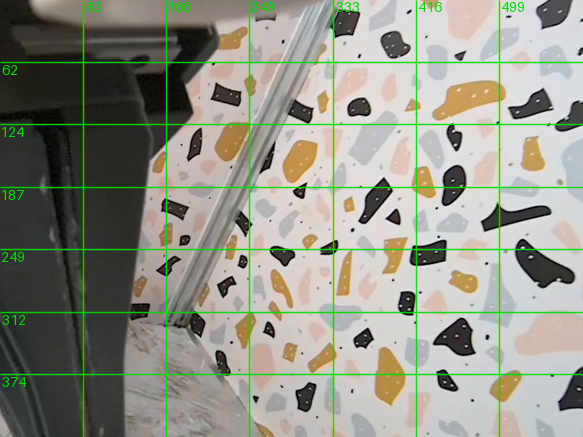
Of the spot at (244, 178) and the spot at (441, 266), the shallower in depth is the spot at (441, 266).
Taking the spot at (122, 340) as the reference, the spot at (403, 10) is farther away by 0.724 meters.
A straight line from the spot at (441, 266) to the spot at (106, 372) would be 0.653 meters long.
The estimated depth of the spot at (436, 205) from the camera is 0.745 meters.
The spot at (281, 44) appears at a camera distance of 0.899 meters.
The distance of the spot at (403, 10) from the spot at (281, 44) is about 0.170 meters.
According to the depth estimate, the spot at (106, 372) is 0.103 meters from the camera.
